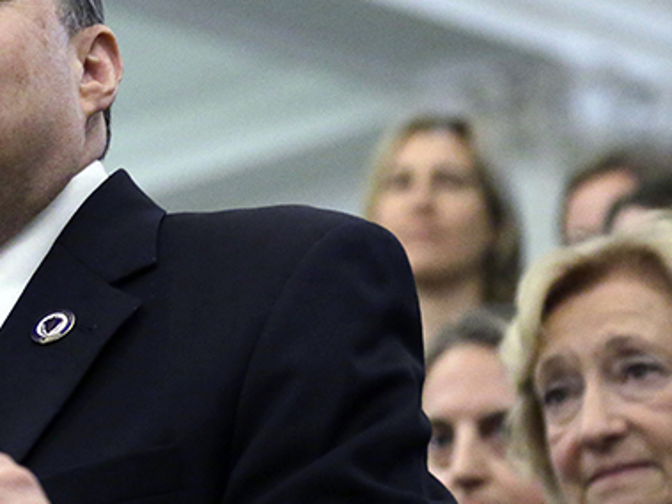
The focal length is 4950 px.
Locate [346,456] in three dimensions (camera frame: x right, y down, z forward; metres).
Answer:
(0.01, 0.15, 3.64)

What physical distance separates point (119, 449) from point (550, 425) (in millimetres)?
2905

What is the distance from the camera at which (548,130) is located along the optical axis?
16.0 metres

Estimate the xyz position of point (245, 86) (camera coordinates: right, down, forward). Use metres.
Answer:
(-0.39, -0.72, 21.49)

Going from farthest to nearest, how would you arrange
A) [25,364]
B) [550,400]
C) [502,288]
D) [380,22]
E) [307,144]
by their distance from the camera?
[307,144] > [380,22] > [502,288] > [550,400] > [25,364]

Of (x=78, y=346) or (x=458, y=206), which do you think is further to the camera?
(x=458, y=206)

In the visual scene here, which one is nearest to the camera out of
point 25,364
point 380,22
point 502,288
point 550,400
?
point 25,364

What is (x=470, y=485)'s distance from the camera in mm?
7494

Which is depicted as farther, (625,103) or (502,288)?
(625,103)

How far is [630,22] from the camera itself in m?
16.5

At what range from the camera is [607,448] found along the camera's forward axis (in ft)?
20.8

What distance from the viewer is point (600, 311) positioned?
6593 mm

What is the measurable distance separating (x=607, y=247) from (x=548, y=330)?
14 cm

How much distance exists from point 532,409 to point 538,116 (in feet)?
31.0

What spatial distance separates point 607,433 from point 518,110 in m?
9.94

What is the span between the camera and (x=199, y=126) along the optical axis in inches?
859

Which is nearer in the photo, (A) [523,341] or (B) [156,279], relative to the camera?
(B) [156,279]

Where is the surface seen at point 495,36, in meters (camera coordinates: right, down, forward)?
(0.52, -0.70, 16.21)

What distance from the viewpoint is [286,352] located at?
3.81m

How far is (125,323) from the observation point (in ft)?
13.0

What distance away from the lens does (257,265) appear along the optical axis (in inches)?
158

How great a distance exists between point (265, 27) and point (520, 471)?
30.2ft

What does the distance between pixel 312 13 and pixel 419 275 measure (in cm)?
671
